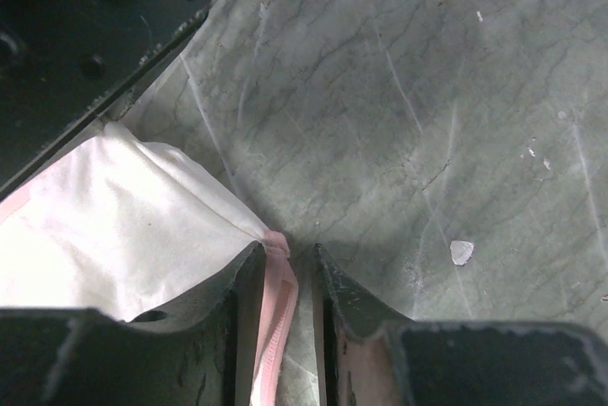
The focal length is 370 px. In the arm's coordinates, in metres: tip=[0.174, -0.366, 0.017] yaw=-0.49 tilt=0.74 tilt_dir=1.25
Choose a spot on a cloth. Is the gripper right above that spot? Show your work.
Cloth: at (122, 226)
Where the gripper would land: (289, 244)
Gap right in the image ≈ -0.074 m
Gap up in the image ≈ 0.006 m
Image right, in the arm's axes = (cos(yaw), sin(yaw)) = (cos(-0.49), sin(-0.49)) = (0.882, -0.471)
Image up, in the arm's axes = (-sin(yaw), cos(yaw)) = (0.471, 0.882)
Move = gap right × image right + gap up × image up = -0.074 × (0.882, -0.471) + 0.006 × (0.471, 0.882) = (-0.062, 0.040) m
Target = tip + move = (0.174, -0.366) + (-0.062, 0.040) = (0.112, -0.326) m
Distance to move = √((-0.062)² + 0.040²) = 0.074 m
Lined up (within 0.02 m)? 0.074 ≥ 0.02, so no
